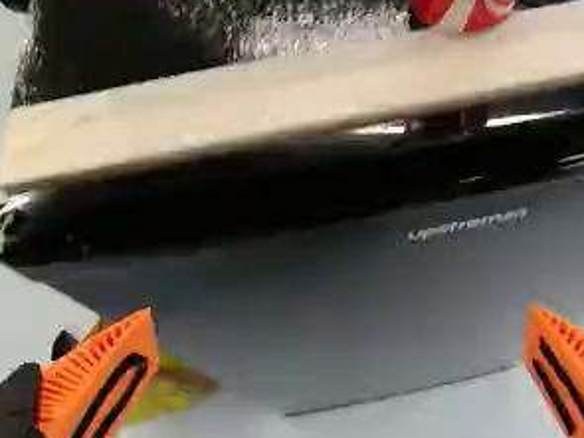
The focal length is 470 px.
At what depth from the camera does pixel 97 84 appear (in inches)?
11.18

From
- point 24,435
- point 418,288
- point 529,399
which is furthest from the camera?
point 529,399

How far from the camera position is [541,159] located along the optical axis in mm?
237

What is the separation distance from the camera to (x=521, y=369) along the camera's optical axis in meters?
0.893

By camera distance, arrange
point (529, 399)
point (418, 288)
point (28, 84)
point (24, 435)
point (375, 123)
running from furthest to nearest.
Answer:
point (529, 399), point (418, 288), point (28, 84), point (375, 123), point (24, 435)

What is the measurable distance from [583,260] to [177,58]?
1.129ft

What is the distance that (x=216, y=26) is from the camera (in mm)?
291

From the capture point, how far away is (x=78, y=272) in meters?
0.261

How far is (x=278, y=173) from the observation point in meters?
0.245

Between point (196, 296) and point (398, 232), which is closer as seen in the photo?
point (398, 232)

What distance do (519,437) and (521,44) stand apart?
2.720 feet

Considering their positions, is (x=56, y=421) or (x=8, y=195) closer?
(x=56, y=421)

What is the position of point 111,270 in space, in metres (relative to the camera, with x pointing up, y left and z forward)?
(-0.028, 0.095, 0.264)

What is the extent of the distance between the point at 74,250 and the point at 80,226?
0.040 feet

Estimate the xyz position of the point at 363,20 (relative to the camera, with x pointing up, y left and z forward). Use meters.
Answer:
(0.116, -0.042, 0.274)

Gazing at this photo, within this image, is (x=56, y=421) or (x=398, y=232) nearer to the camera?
(x=56, y=421)

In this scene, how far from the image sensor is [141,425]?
95.3 centimetres

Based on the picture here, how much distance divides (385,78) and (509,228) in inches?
4.94

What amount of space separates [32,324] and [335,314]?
93.2 cm

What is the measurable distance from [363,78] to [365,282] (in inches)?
5.78

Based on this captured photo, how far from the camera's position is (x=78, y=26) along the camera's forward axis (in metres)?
0.311

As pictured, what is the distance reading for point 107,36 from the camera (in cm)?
30.2

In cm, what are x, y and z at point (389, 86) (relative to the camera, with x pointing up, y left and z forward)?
(7.0, -5.2, 24.6)
